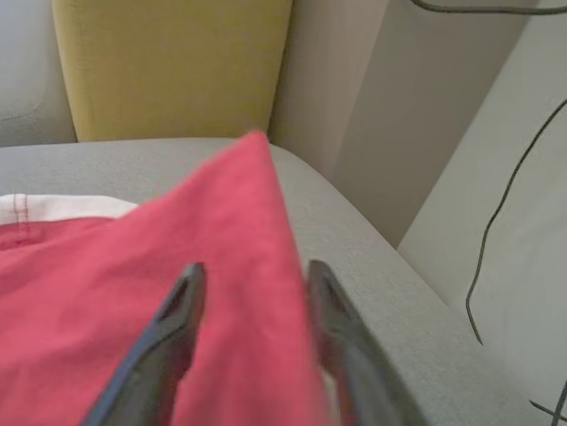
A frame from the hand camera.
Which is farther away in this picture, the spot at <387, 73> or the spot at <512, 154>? spot at <512, 154>
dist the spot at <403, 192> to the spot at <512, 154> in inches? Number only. 6.1
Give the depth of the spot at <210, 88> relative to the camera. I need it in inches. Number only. 20.0
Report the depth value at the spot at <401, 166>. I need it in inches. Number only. 22.0
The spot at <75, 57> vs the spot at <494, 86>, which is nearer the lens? spot at <75, 57>
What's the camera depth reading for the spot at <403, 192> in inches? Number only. 23.9
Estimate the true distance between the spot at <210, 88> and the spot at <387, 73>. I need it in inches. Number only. 9.4
